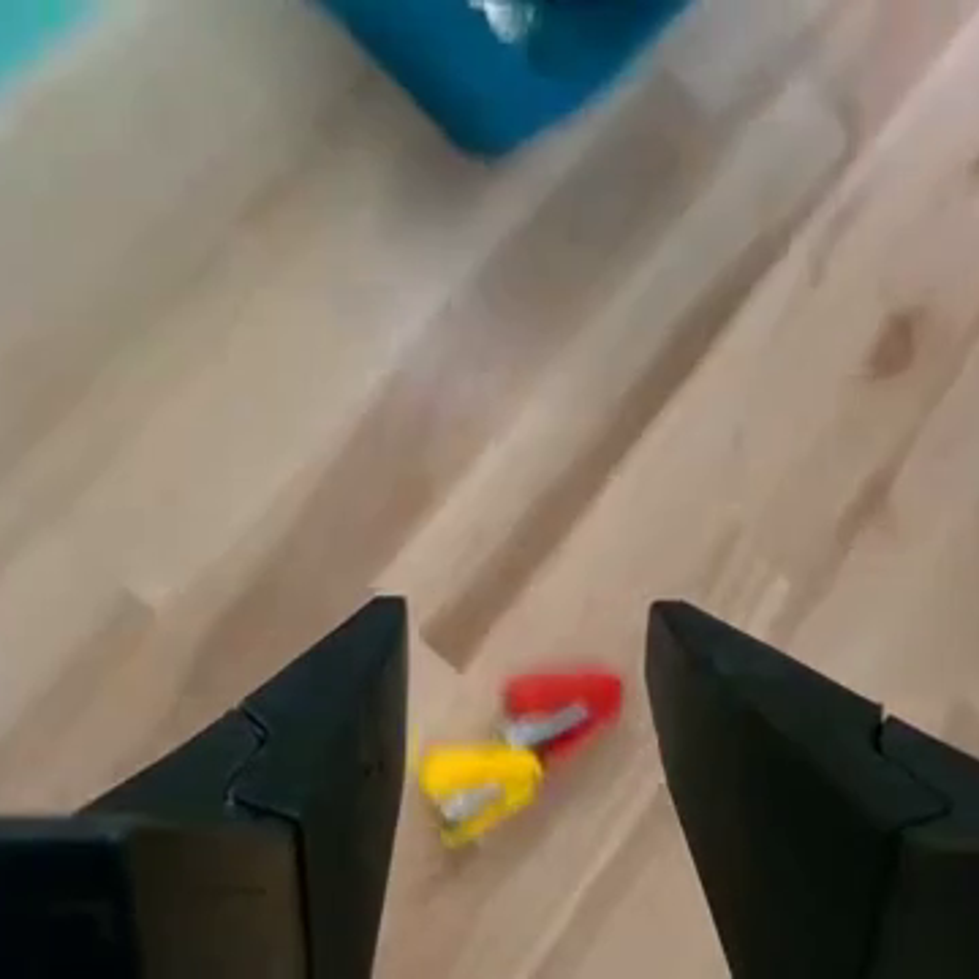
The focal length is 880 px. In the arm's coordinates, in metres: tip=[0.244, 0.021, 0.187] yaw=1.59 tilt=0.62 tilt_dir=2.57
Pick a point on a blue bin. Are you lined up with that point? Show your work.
Blue bin: at (499, 85)
Spot straight below the gripper: (266, 640)
Offset right in the image ~ 0.052 m
Offset up in the image ~ 0.165 m
Image right, in the arm's axes = (cos(yaw), sin(yaw)) = (cos(1.59), sin(1.59)) = (-0.019, 1.000)
Image up, in the arm's axes = (-sin(yaw), cos(yaw)) = (-1.000, -0.019)
Move = offset right * image right + offset up * image up = 0.052 * (-0.019, 1.000) + 0.165 * (-1.000, -0.019) = (-0.166, 0.049) m
New position = tip + move = (0.244, 0.021) + (-0.166, 0.049) = (0.078, 0.070) m
Length of the move = sqrt((-0.166)**2 + 0.049**2) = 0.173 m
Lined up (within 0.02 m)? 0.173 >= 0.02, so no
